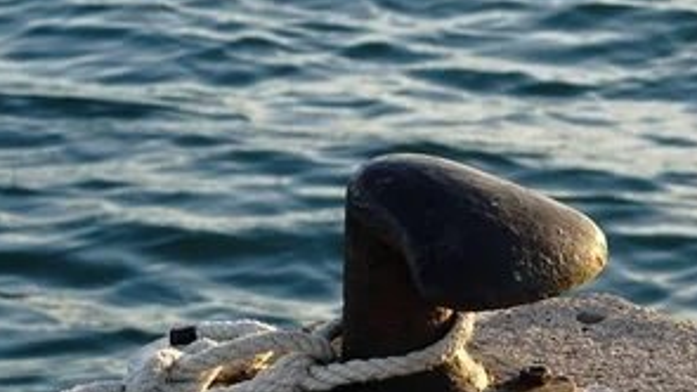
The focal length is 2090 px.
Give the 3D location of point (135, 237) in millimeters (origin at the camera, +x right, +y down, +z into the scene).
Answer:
(-597, 116, 5897)

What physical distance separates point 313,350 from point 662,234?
3.34 m

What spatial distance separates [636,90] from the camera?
7.07 meters

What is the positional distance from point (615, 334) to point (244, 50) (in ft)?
14.2

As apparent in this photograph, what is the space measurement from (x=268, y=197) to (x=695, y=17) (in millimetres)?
2301

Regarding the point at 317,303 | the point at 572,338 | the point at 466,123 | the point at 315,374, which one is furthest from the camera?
the point at 466,123

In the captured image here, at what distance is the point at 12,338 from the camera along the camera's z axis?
17.4 feet

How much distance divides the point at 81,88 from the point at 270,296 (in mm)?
1755

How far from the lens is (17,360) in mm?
5206

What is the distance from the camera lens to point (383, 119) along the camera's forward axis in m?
6.74

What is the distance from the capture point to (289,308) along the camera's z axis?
549 centimetres

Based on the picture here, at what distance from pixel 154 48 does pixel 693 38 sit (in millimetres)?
1937

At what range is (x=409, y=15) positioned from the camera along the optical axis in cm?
784

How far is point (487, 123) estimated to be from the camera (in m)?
6.68

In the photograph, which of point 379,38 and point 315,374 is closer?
point 315,374

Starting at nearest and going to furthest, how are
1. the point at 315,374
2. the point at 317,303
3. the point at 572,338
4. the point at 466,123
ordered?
the point at 315,374 < the point at 572,338 < the point at 317,303 < the point at 466,123

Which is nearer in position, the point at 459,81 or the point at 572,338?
the point at 572,338

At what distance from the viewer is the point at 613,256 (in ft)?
19.6

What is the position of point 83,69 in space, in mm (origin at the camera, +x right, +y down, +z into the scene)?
(-915, -437, 7273)

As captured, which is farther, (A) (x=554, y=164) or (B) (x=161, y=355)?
(A) (x=554, y=164)

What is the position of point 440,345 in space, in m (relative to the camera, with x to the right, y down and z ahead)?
(0.12, 0.19, 2.71)

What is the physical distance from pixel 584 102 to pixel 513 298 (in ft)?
14.6

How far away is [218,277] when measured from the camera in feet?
18.7
